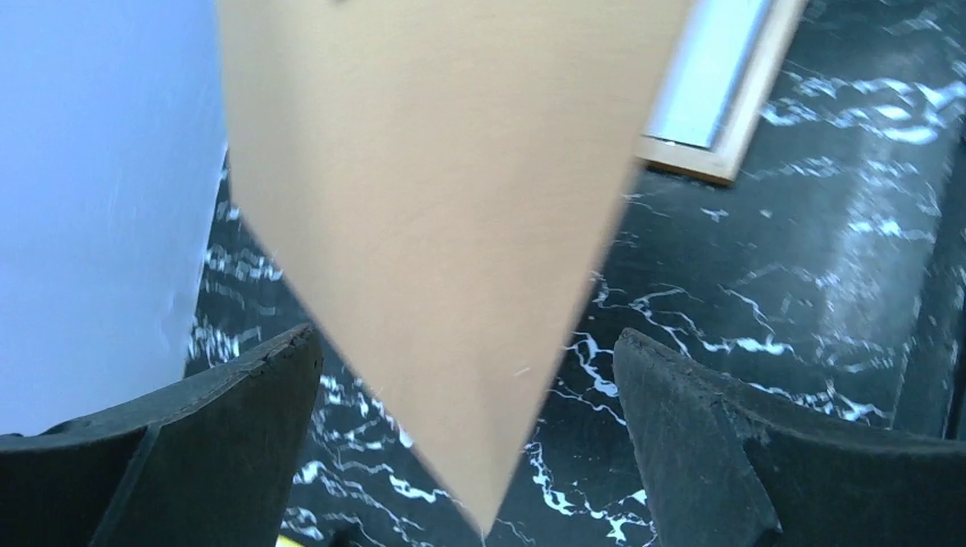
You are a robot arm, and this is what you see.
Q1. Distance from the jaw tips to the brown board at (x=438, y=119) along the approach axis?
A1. 10.0 cm

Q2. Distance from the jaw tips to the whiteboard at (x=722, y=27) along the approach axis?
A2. 30.8 cm

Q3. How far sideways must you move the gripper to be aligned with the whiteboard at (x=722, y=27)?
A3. 19.4 cm right

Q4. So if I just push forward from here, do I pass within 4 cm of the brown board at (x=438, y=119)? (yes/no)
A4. yes

